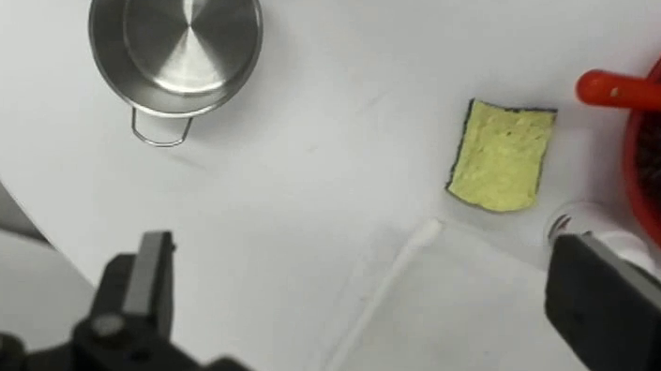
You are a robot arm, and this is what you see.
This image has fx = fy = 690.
Question: How far into the scene is the small steel pot near 176,30, counting from the camera in meters?
Answer: From the lens, the small steel pot near 176,30 is about 0.426 m away.

Question: At what distance from the camera does the spot at 267,310 appear in meters?
Answer: Relative to the camera, the spot at 267,310 sits at a depth of 0.488 m.

Question: What distance is there between the spot at 7,107 and the small steel pot near 176,30 in meters?
Answer: The vector from the spot at 7,107 to the small steel pot near 176,30 has a length of 0.129 m.

Question: how far between the spot at 465,338 and the spot at 507,174
Give it in meters.
Answer: As the crow flies, the spot at 465,338 to the spot at 507,174 is 0.126 m.

Question: Give me the range from the camera to the spot at 465,338. Give it in meters.
Answer: The z-distance from the camera to the spot at 465,338 is 0.489 m.

Question: Find the depth of the spot at 7,107. Give it in meters.
Answer: The spot at 7,107 is at a depth of 0.438 m.

Question: Under 0.62 m from the camera, the spot at 224,170? Answer yes or no.
Answer: Yes.

